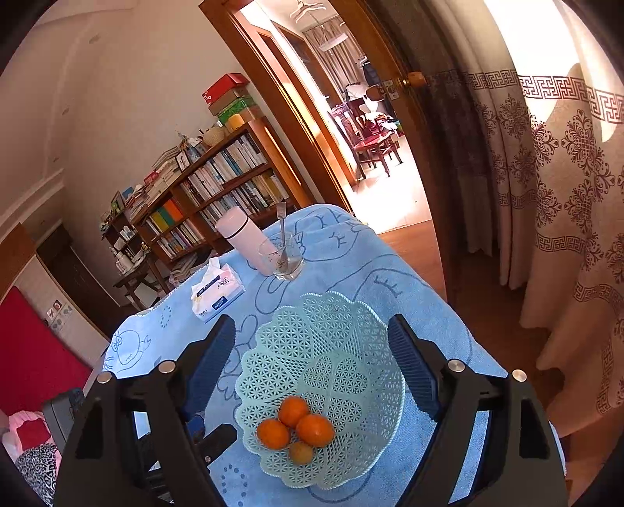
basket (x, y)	(351, 332)
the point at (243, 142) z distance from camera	1.24 m.
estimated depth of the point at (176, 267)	2.09 m.
